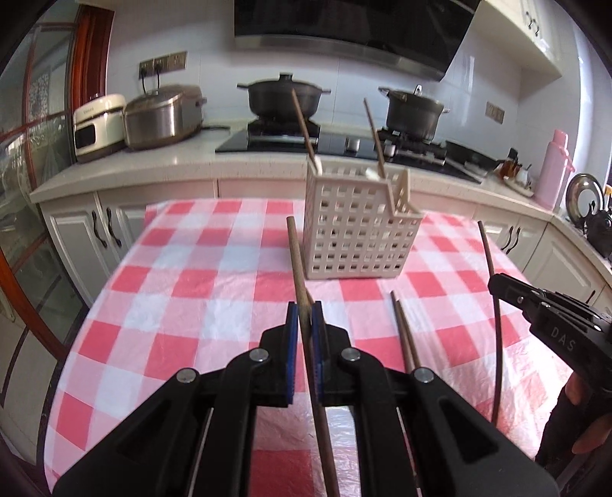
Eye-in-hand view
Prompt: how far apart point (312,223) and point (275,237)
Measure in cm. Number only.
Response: 14.7

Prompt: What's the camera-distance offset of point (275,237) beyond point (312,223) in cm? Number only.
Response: 13.4

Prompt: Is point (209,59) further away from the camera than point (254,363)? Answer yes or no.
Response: Yes

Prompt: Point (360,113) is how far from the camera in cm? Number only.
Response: 92.2

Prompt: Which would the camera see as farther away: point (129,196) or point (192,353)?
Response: point (129,196)

